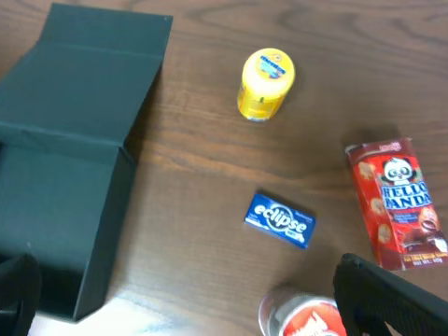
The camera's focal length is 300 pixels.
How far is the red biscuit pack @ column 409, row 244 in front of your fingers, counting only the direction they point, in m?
0.186 metres
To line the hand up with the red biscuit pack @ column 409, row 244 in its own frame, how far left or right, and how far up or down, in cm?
23.7 centimetres to the right, 13.7 centimetres down
